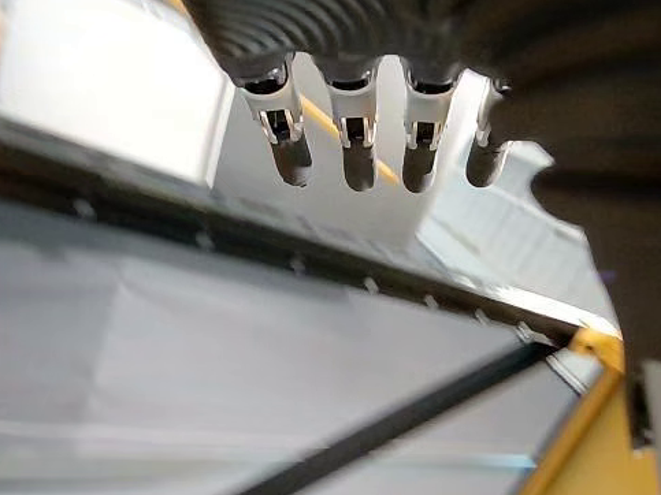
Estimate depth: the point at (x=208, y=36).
approx. 0.089 m
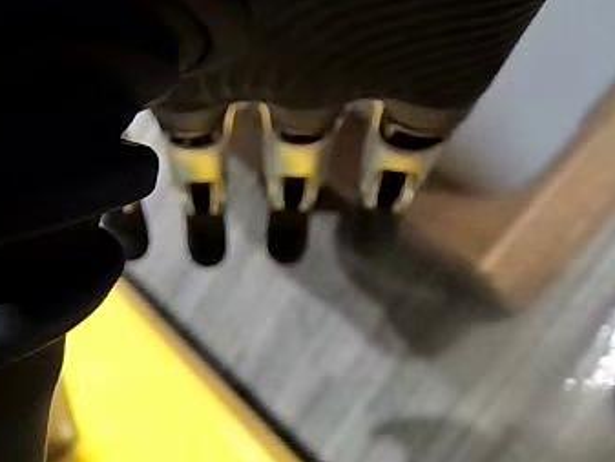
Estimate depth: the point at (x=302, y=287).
approx. 0.732 m
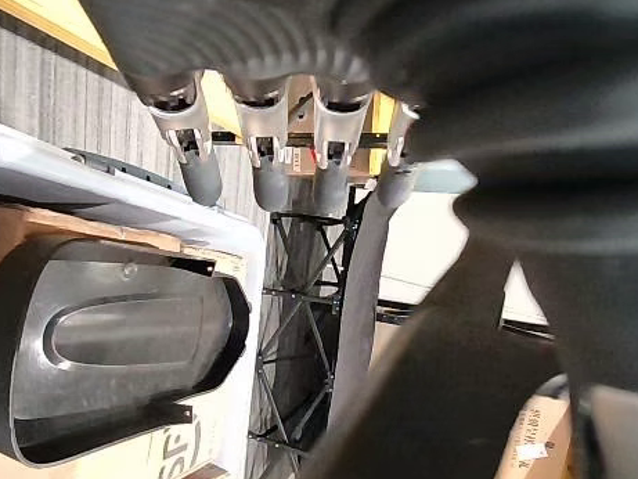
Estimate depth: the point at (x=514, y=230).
approx. 0.067 m
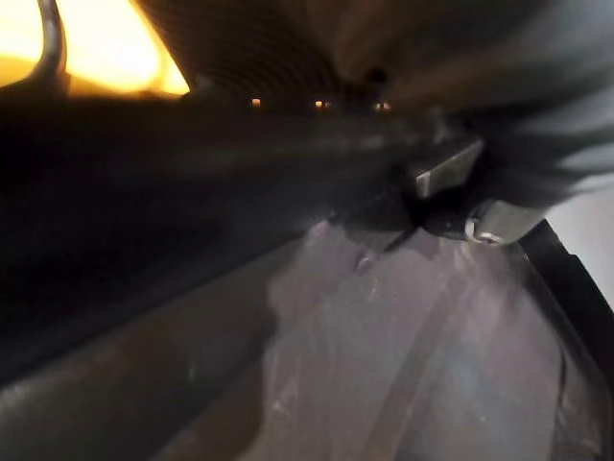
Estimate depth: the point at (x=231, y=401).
approx. 0.061 m
